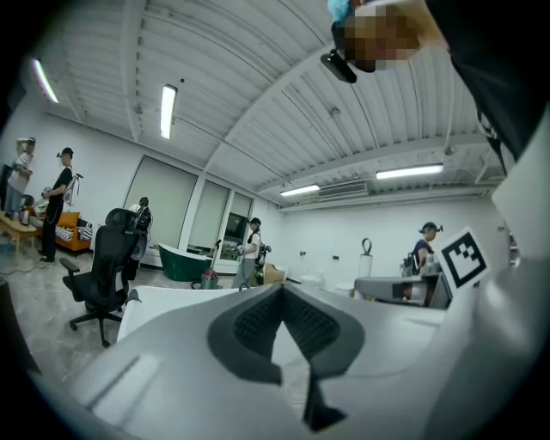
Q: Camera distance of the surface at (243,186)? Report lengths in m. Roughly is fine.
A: about 3.6 meters
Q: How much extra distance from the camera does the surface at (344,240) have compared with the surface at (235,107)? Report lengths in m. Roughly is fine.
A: about 1.8 meters
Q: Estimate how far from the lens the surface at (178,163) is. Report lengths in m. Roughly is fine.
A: about 2.6 meters
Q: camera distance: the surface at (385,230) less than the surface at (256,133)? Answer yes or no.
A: no
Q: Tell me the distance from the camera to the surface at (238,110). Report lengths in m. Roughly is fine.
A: about 1.5 meters
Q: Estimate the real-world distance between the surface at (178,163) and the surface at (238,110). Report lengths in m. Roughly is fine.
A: about 2.2 meters
